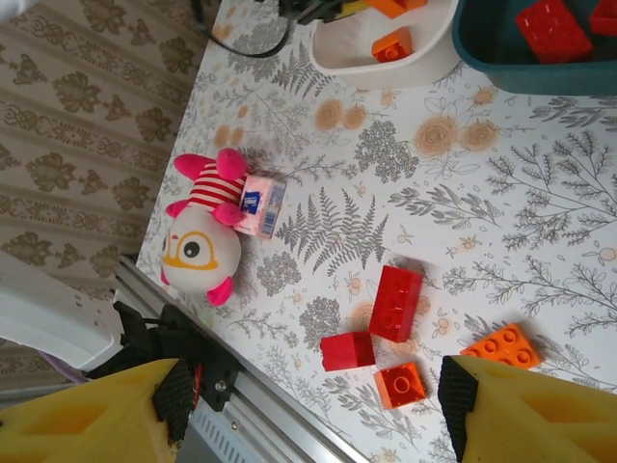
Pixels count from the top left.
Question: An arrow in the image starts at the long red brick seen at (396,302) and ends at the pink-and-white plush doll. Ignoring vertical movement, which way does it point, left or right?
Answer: Left.

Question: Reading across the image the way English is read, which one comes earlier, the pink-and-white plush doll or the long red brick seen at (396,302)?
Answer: The pink-and-white plush doll.

